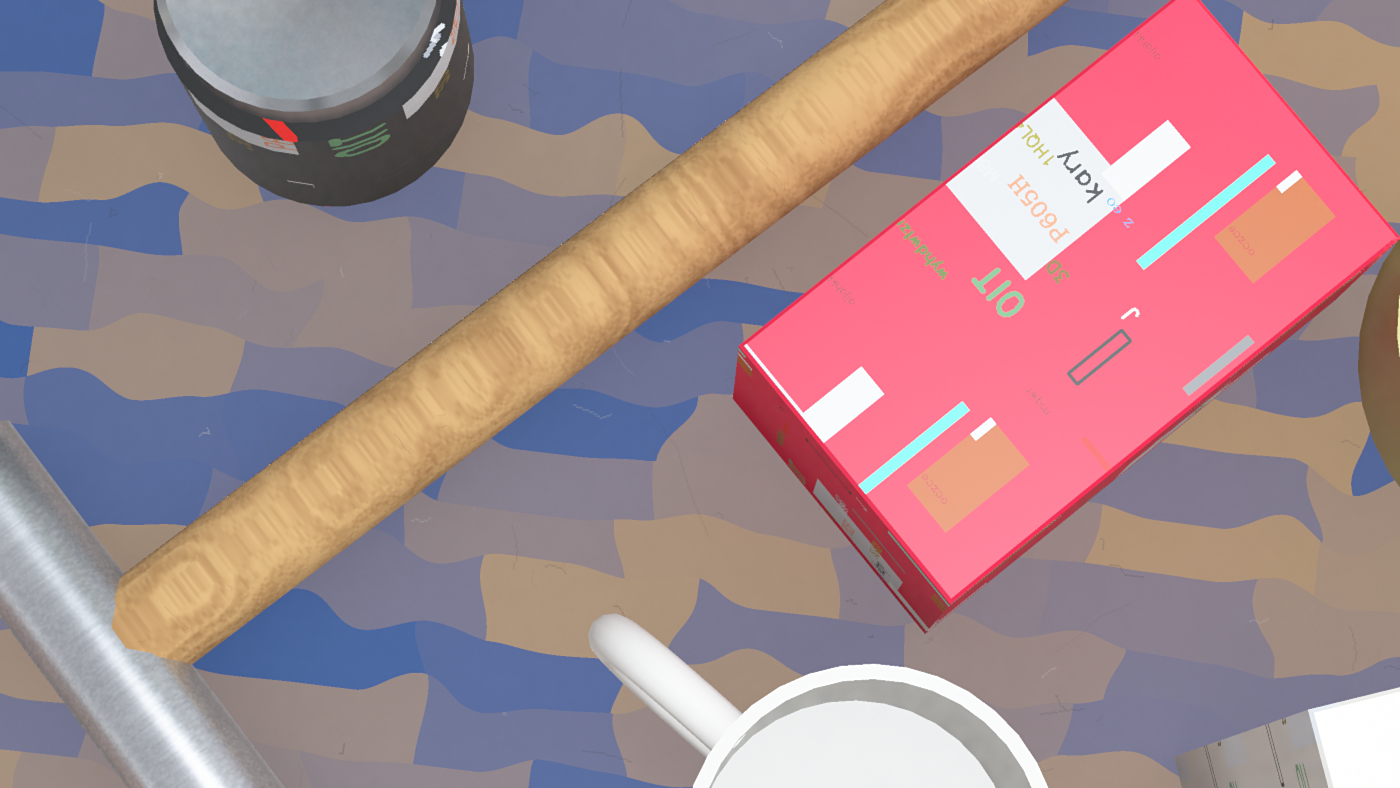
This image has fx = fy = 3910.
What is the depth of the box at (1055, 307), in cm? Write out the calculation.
True size ≈ 13.5 cm
Edges: (817, 501), (1294, 113)
Size in pixels = sqrt((1294 - 817)^2 + (501 - 113)^2) = 615 px
Distance = focal length * true size / size in pixels = 3910 * 13.5 / 615 = 85.8 cm
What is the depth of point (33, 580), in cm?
83.9
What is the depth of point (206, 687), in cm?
84.8
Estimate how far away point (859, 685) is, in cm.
80.5
